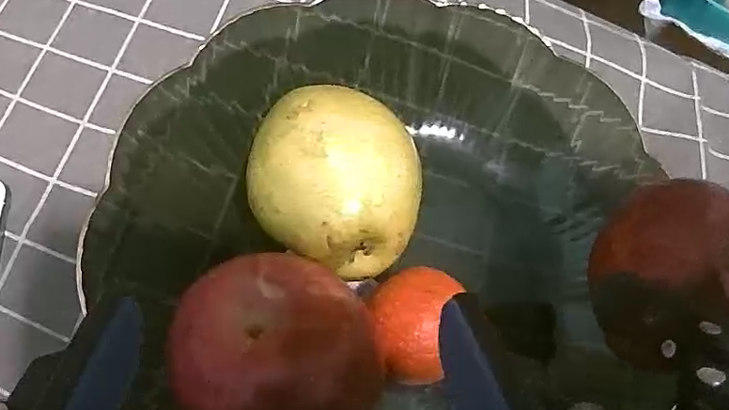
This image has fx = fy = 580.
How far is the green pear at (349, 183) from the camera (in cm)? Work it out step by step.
Actual size ~ 6.7 cm
Edge pixels: (257, 133), (416, 220)
Apparent size = sqrt((416 - 257)**2 + (220 - 133)**2) = 181 px
Distance = focal length * actual size / apparent size = 580 * 6.7 / 181 = 21.5 cm
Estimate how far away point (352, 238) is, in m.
0.198
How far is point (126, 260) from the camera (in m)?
0.204
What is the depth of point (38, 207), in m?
0.245
